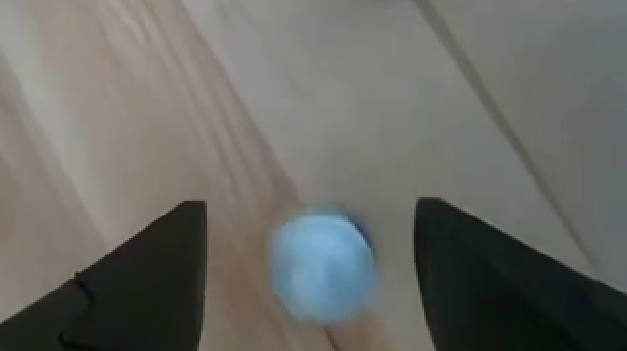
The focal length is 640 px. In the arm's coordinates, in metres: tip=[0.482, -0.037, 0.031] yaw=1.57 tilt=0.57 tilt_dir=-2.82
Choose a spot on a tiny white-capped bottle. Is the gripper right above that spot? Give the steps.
Tiny white-capped bottle: at (317, 264)
Where the gripper would land: (317, 231)
Gap right in the picture ≈ 0.001 m
Gap up in the picture ≈ -0.005 m
Picture right, in the arm's axes = (cos(yaw), sin(yaw)) = (cos(1.57), sin(1.57)) = (0.001, 1.000)
Picture up, in the arm's axes = (-sin(yaw), cos(yaw)) = (-1.000, 0.001)
Move = gap right · picture right + gap up · picture up = 0.001 · (0.001, 1.000) + (-0.005) · (-1.000, 0.001) = (0.005, 0.001) m
New position = tip + move = (0.482, -0.037) + (0.005, 0.001) = (0.487, -0.036) m
Length of the move = √(0.005² + 0.001²) = 0.005 m
Lined up (within 0.02 m)? 0.005 < 0.02, so yes
